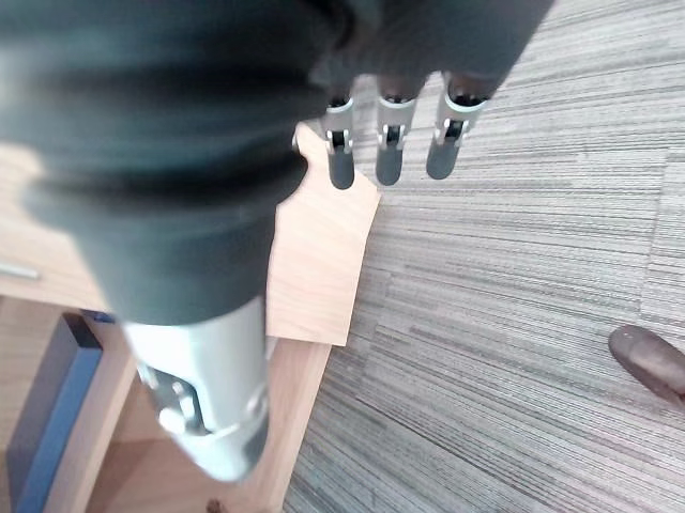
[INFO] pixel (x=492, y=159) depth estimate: 66.0 cm
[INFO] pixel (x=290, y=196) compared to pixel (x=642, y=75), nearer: pixel (x=290, y=196)
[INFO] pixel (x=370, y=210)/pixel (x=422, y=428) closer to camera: pixel (x=422, y=428)
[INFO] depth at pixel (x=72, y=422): 48.2 cm
